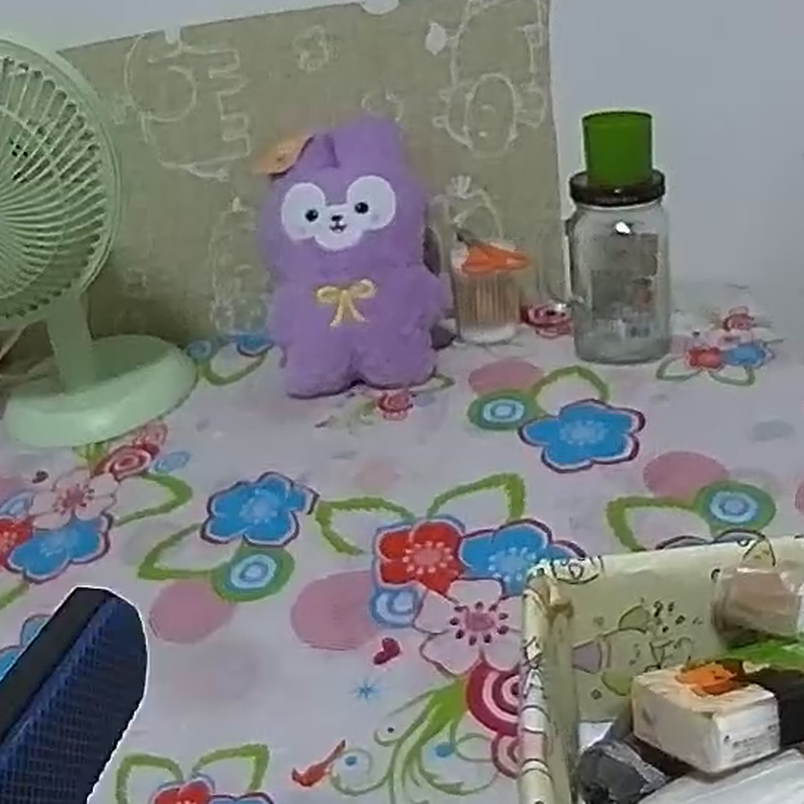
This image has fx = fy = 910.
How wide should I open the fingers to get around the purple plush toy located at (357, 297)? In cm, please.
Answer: About 12.4 centimetres, judging by the image.
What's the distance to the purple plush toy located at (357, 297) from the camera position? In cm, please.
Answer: Its depth is about 67.7 centimetres.
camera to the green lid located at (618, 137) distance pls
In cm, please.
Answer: Roughly 64.4 centimetres from the viewpoint.
